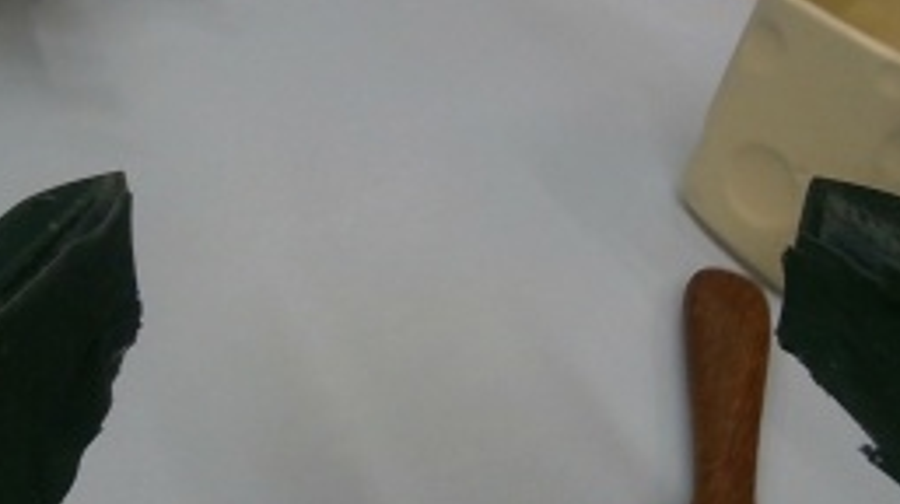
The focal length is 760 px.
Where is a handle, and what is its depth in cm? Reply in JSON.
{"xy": [723, 306], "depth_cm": 27.2}
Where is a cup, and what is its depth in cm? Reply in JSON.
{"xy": [898, 68], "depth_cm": 22.8}
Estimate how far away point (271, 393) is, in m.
0.256
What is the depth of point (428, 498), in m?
0.232
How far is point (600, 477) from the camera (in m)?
0.240
